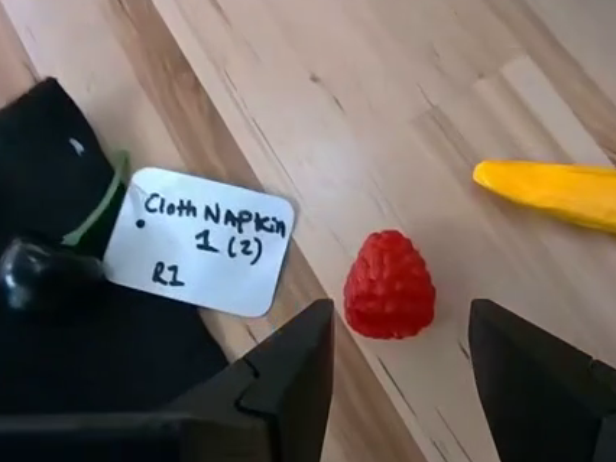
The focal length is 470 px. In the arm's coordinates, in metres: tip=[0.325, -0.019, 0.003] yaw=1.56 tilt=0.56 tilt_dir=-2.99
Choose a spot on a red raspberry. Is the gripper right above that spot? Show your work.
Red raspberry: pixel (388, 283)
Spot straight below the gripper: (410, 324)
Offset right in the picture ~ -0.005 m
Offset up in the picture ~ 0.010 m
Picture right, in the arm's axes = (cos(yaw), sin(yaw)) = (cos(1.56), sin(1.56)) = (0.011, 1.000)
Picture up, in the arm's axes = (-sin(yaw), cos(yaw)) = (-1.000, 0.011)
Move = offset right * picture right + offset up * picture up = -0.005 * (0.011, 1.000) + 0.010 * (-1.000, 0.011) = (-0.010, -0.005) m
New position = tip + move = (0.325, -0.019) + (-0.010, -0.005) = (0.315, -0.024) m
Length of the move = sqrt((-0.010)**2 + (-0.005)**2) = 0.011 m
Lined up (within 0.02 m)? 0.011 < 0.02, so yes
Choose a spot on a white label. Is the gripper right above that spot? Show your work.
White label: pixel (198, 241)
Spot straight below the gripper: (410, 324)
Offset right in the picture ~ -0.059 m
Offset up in the picture ~ 0.024 m
Picture right, in the arm's axes = (cos(yaw), sin(yaw)) = (cos(1.56), sin(1.56)) = (0.011, 1.000)
Picture up, in the arm's axes = (-sin(yaw), cos(yaw)) = (-1.000, 0.011)
Move = offset right * picture right + offset up * picture up = -0.059 * (0.011, 1.000) + 0.024 * (-1.000, 0.011) = (-0.025, -0.059) m
New position = tip + move = (0.325, -0.019) + (-0.025, -0.059) = (0.300, -0.078) m
Length of the move = sqrt((-0.025)**2 + (-0.059)**2) = 0.064 m
Lined up (within 0.02 m)? 0.064 >= 0.02, so no
